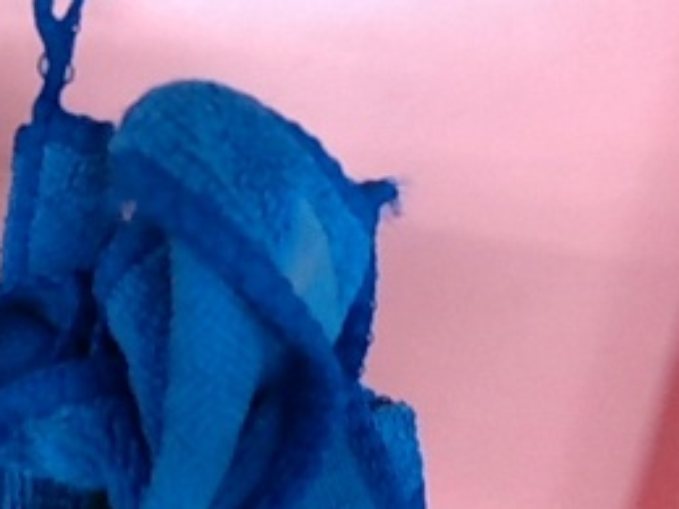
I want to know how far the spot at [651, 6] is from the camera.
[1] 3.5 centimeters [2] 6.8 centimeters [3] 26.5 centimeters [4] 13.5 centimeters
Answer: 3
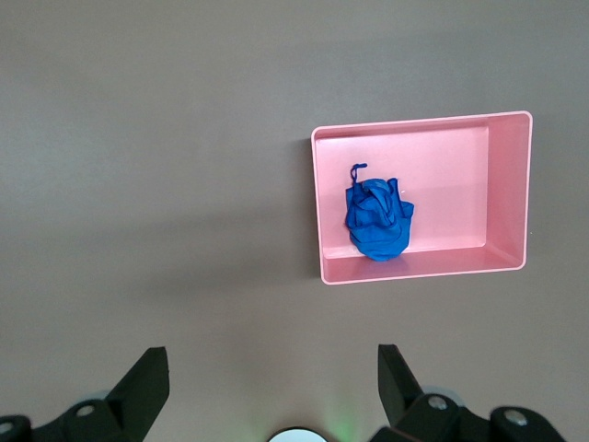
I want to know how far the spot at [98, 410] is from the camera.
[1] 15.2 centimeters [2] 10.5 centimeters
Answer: 2
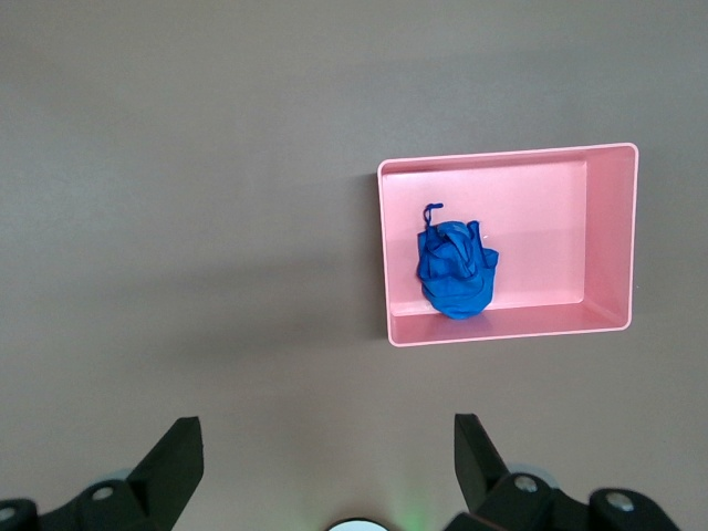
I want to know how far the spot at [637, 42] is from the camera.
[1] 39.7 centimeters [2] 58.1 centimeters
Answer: 2
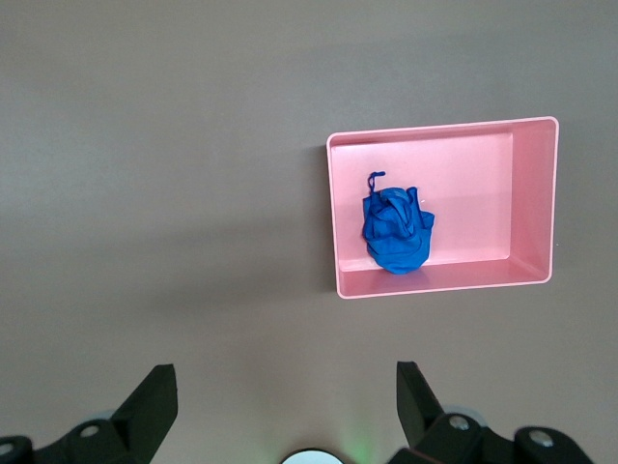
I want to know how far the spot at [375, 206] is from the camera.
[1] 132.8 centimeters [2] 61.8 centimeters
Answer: 2
